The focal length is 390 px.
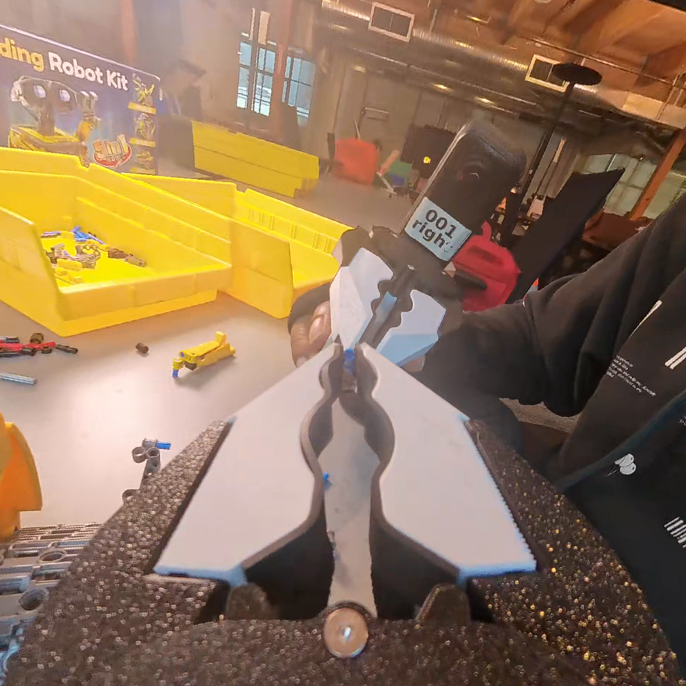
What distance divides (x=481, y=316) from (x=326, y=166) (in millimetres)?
3275

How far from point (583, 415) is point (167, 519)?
0.324 meters

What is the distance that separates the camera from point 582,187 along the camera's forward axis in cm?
115.0

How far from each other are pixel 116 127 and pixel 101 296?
424mm

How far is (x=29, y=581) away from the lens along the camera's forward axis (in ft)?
0.355

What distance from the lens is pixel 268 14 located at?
4.913 m

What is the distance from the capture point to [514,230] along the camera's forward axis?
4.854 m

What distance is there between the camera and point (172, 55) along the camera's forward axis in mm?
709

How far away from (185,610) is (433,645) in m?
0.036

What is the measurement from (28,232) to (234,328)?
0.198m

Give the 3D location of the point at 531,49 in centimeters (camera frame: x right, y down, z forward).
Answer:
(244.3, -370.1, 538.6)

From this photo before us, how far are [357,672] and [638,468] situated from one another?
26.6 cm

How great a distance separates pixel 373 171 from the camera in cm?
353.3

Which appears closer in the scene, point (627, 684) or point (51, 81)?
point (627, 684)

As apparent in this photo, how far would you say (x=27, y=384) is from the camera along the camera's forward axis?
0.297 metres

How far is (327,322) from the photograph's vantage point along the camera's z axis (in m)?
0.217

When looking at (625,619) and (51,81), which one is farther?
(51,81)

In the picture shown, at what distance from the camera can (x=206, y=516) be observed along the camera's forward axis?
7.0 centimetres

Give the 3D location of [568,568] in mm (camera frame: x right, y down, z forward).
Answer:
(38, 38, 59)

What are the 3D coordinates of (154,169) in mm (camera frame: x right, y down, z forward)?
(-323, -289, 720)
